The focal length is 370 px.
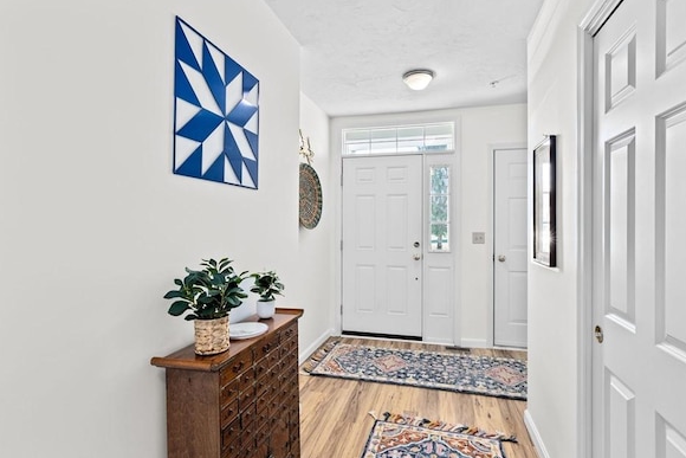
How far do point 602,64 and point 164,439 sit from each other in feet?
6.84

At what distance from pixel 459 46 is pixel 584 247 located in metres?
1.79

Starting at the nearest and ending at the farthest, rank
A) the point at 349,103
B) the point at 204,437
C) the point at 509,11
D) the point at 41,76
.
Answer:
the point at 41,76, the point at 204,437, the point at 509,11, the point at 349,103

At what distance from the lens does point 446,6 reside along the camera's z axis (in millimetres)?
2116

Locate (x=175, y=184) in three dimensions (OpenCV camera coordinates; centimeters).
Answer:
(-62, -17, 142)

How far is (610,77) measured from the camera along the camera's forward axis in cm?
130

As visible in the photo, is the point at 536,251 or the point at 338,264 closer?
the point at 536,251

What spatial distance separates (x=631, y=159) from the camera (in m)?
1.15

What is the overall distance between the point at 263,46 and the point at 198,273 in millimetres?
1408

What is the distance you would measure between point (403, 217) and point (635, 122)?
305 centimetres

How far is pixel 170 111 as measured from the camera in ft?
4.53

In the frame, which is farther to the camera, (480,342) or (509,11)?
(480,342)

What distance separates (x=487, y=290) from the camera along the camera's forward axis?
12.8ft

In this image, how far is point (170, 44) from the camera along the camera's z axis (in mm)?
1382

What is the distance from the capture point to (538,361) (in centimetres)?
214

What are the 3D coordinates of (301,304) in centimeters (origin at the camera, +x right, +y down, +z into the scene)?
(-37, 68, 342)

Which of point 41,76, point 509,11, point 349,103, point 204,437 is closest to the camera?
point 41,76

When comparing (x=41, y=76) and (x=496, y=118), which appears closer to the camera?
(x=41, y=76)

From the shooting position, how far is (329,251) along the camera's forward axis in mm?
4326

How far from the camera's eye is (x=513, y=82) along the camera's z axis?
3.21 m

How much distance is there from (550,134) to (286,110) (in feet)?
5.02

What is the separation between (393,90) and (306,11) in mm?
1431

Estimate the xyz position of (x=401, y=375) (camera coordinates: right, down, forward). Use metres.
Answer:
(0.50, 1.25, 3.20)
